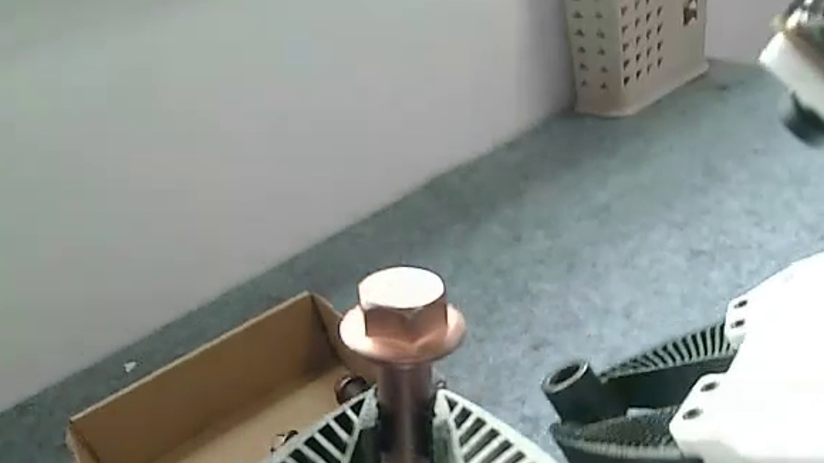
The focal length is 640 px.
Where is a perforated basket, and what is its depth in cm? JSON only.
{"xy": [638, 31], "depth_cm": 58.5}
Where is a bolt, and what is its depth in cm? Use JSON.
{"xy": [402, 439], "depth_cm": 11.7}
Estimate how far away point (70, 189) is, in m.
0.426
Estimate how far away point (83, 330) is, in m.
0.469
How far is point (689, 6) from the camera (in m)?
0.609
